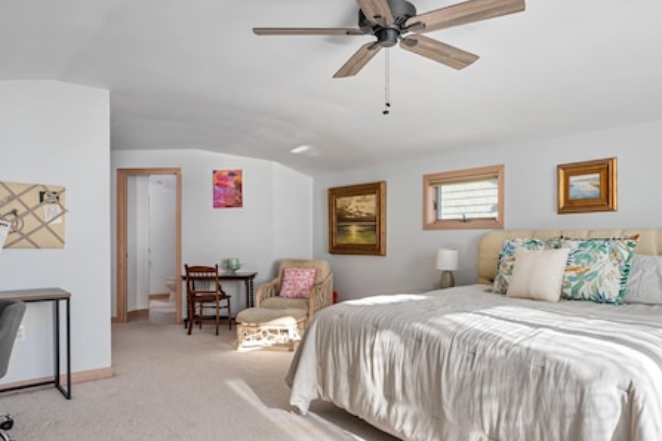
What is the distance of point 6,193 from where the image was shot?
3721 millimetres

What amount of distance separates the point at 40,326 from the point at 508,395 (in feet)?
11.9

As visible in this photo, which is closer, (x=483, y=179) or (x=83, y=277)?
(x=83, y=277)

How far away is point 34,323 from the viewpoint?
12.5 feet

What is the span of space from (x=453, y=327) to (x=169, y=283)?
746cm

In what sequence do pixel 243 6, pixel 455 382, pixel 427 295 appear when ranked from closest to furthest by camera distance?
pixel 455 382 → pixel 243 6 → pixel 427 295

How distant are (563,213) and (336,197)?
10.6ft

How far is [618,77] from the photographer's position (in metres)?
3.03

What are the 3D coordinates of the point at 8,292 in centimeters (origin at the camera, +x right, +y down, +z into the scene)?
(-240, 55, 360)

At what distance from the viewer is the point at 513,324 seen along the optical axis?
2.33 m

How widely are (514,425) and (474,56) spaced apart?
181cm

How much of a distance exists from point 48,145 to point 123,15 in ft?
5.46

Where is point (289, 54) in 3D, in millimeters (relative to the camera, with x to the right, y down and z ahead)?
(-266, -1107, 3192)

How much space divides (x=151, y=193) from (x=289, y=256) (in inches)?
141

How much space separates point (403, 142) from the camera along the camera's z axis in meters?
5.01

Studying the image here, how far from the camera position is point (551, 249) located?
3.39m

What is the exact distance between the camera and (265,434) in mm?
2765

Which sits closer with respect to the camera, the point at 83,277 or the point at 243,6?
the point at 243,6

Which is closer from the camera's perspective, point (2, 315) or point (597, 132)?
point (2, 315)

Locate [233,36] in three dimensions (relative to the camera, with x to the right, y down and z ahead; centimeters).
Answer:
(-59, -113, 297)

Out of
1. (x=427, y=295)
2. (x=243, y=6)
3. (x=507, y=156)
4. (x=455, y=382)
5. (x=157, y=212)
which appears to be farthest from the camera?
(x=157, y=212)

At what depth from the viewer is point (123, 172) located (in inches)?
266

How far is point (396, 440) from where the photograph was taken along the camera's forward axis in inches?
105
